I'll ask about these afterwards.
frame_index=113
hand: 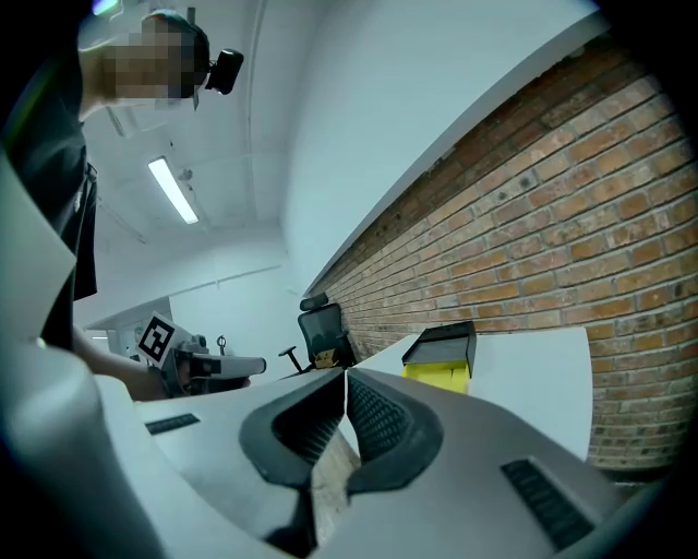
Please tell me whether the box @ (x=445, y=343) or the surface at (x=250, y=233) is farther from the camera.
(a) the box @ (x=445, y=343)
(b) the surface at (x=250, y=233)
(b) the surface at (x=250, y=233)

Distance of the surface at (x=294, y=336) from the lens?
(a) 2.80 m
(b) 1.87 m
(a) 2.80 m

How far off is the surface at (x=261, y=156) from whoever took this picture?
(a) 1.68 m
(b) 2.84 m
(a) 1.68 m

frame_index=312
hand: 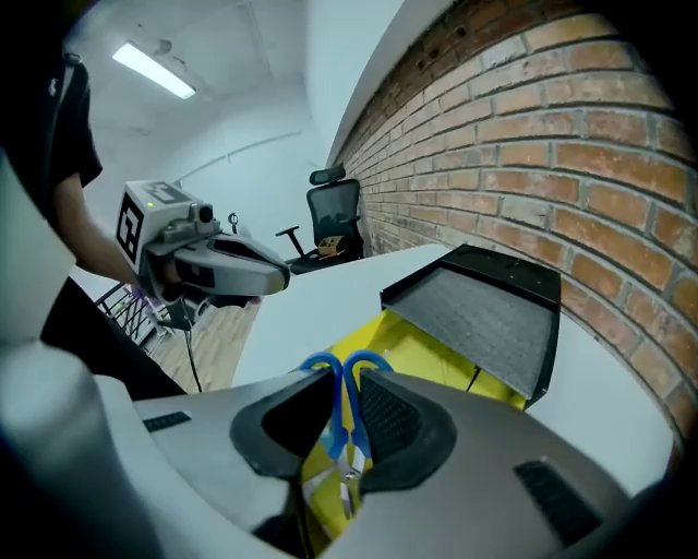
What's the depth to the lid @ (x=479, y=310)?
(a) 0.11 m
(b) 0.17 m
(b) 0.17 m

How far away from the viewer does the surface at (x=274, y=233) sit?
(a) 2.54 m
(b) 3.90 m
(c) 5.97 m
(a) 2.54 m

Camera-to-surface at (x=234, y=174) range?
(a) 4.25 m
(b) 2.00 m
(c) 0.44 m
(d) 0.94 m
(b) 2.00 m

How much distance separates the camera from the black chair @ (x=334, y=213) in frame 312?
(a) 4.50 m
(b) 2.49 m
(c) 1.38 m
(c) 1.38 m

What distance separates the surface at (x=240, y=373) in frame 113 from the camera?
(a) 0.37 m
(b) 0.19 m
(b) 0.19 m

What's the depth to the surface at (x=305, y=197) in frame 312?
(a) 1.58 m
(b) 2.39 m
(b) 2.39 m

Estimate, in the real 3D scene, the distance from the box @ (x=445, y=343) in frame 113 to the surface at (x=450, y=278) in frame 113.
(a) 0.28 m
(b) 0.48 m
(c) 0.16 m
(a) 0.28 m

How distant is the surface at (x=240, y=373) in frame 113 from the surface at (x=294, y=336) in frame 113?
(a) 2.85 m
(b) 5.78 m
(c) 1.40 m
(a) 2.85 m

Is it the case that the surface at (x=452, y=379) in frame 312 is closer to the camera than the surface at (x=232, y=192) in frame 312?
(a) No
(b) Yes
(b) Yes

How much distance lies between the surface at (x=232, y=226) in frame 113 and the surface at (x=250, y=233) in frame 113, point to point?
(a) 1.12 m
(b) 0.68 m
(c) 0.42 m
(c) 0.42 m

